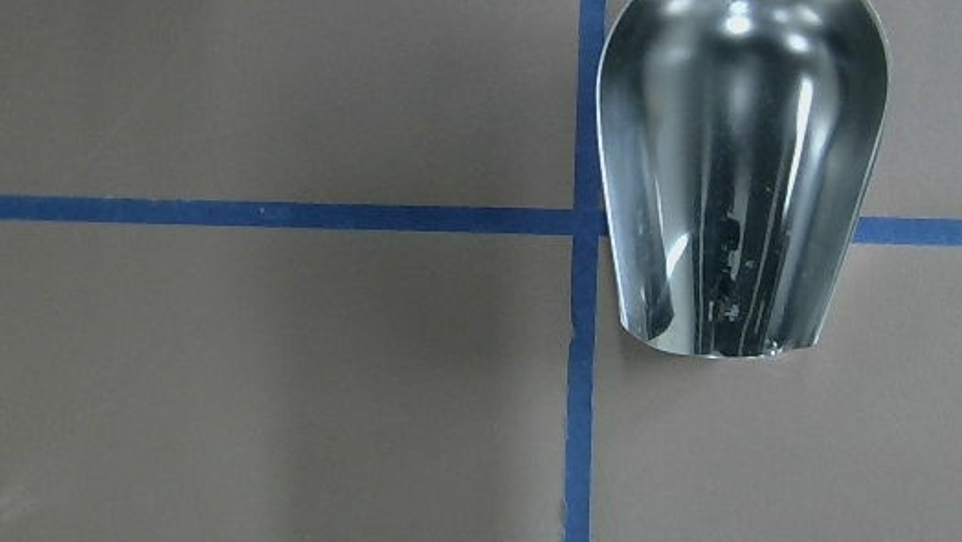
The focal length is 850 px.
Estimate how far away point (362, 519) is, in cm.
33.2
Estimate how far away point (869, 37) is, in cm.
28.1
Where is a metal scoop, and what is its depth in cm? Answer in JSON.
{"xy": [744, 74], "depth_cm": 29.6}
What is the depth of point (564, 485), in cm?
32.9
